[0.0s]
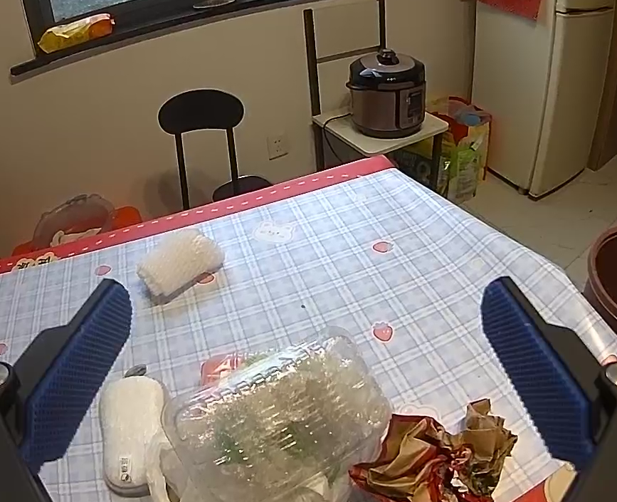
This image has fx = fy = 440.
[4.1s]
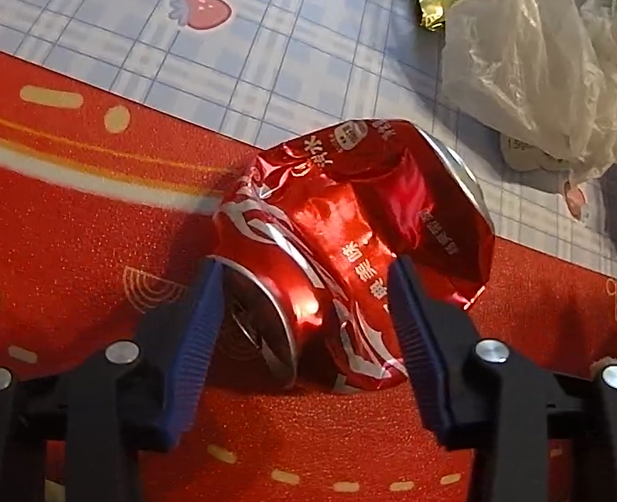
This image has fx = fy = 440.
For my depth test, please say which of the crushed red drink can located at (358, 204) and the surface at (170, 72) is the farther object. the surface at (170, 72)
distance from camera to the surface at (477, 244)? about 5.9 in
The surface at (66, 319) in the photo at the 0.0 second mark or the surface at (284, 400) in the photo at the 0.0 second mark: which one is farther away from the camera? the surface at (66, 319) in the photo at the 0.0 second mark
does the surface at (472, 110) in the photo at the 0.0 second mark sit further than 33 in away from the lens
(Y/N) Y
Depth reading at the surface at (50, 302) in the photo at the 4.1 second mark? about 5.7 in
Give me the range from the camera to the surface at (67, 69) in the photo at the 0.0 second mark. about 44.9 in
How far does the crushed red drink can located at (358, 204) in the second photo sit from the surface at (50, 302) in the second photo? about 4.7 in
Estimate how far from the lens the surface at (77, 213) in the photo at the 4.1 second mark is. about 6.0 in
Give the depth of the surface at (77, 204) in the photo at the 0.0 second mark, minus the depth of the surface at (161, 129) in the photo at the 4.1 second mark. 47.8 in
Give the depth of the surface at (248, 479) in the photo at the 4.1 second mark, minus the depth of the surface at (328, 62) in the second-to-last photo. -56.7 in
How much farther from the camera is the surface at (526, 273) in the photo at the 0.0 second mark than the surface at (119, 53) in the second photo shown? 14.9 in
